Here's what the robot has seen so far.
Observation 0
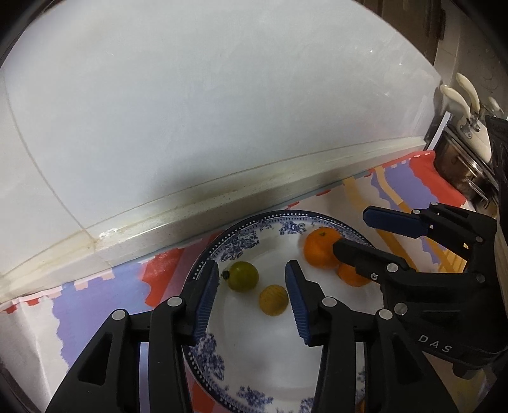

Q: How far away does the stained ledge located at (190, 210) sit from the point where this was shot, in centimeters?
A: 17.6 centimetres.
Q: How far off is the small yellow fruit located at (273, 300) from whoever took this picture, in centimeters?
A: 14.9 centimetres.
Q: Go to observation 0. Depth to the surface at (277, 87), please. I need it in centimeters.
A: 12.8 centimetres.
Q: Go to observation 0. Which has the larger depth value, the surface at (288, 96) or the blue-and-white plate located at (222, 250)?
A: The blue-and-white plate located at (222, 250).
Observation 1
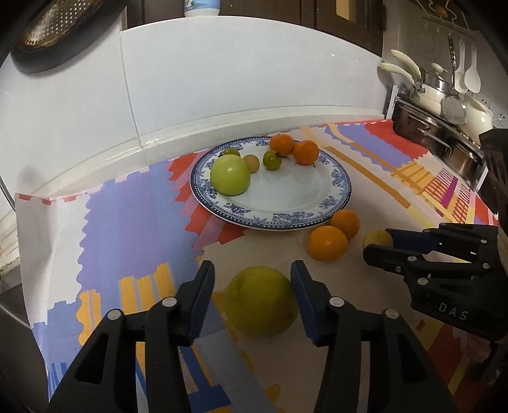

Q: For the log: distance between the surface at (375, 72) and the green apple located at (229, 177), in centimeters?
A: 56.8 centimetres.
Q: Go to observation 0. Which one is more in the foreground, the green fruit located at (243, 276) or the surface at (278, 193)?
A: The green fruit located at (243, 276).
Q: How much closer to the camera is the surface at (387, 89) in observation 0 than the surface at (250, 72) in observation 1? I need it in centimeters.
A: 10.1 centimetres.
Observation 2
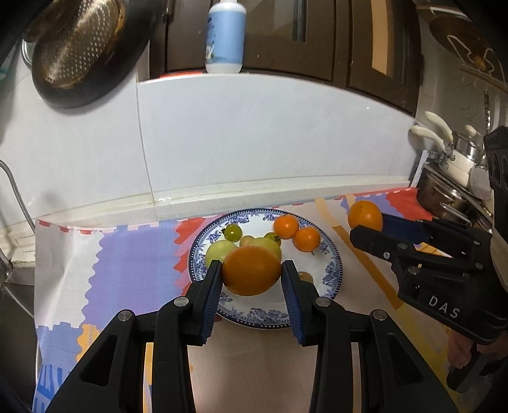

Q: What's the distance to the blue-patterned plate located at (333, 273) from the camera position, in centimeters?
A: 24.8 centimetres.
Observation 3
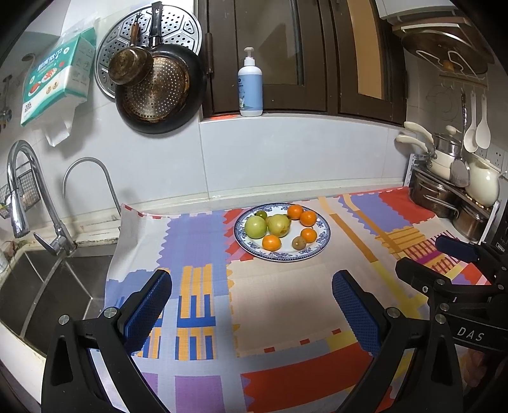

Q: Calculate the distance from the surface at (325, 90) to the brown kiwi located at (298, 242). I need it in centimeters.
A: 46.1 centimetres.
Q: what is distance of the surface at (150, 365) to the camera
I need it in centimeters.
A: 18.5 centimetres.
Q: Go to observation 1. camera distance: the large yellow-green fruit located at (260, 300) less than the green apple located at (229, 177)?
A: Yep.
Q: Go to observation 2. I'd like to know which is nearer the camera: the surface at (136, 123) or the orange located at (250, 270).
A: The orange located at (250, 270).
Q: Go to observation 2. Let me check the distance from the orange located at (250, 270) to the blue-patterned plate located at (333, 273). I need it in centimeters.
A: 18.8 centimetres.
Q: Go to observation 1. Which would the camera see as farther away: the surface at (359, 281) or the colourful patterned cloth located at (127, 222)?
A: The colourful patterned cloth located at (127, 222).
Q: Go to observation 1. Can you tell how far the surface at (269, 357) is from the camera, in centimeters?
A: 11.4 centimetres.
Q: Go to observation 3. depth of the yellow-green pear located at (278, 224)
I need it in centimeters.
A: 40.5 centimetres.
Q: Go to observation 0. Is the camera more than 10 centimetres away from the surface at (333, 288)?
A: Yep.
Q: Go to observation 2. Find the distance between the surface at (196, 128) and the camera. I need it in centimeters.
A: 26.5 centimetres.
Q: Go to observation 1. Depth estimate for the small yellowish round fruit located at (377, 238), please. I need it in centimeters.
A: 14.4 centimetres.
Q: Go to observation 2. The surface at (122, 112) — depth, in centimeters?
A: 21.0 centimetres.
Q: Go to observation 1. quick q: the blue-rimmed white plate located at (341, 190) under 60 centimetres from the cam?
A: Yep.
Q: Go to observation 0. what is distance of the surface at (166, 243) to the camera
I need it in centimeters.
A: 18.2 centimetres.
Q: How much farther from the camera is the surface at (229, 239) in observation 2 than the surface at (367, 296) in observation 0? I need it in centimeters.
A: 12.8 centimetres.
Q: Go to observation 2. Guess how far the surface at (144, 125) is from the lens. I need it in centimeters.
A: 23.5 centimetres.
